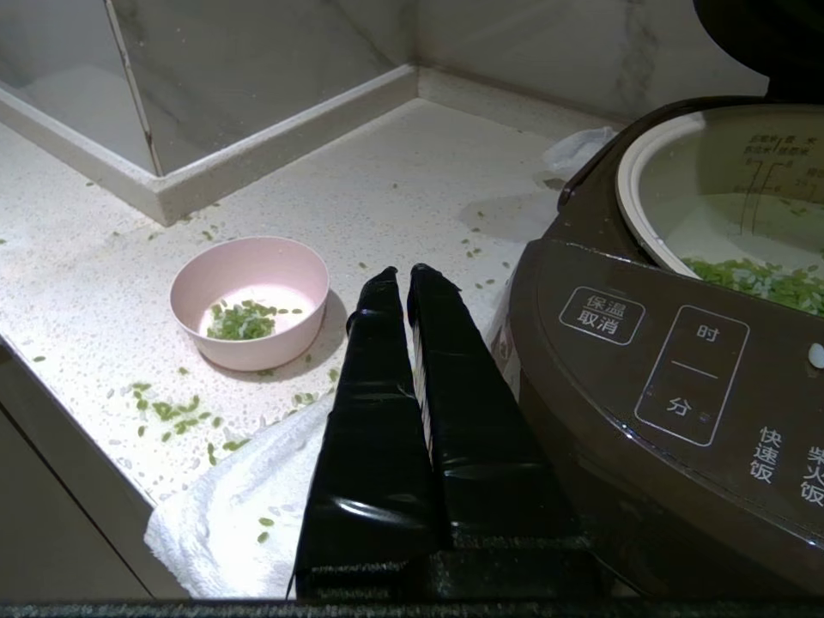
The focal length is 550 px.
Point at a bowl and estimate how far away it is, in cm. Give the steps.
Pixel: (261, 269)
Edges: (171, 304), (324, 304)
Size in the image = 324 - 171 = 153 px
True size ≈ 11.5 cm
Depth = focal length * true size / size in the image = 550 * 11.5 / 153 = 41.3 cm
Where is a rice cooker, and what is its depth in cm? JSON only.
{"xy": [719, 406], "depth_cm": 14.7}
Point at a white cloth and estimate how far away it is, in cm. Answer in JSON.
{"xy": [204, 530], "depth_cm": 31.2}
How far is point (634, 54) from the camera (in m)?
0.568
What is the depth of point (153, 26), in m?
0.461
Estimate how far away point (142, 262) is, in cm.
50.2
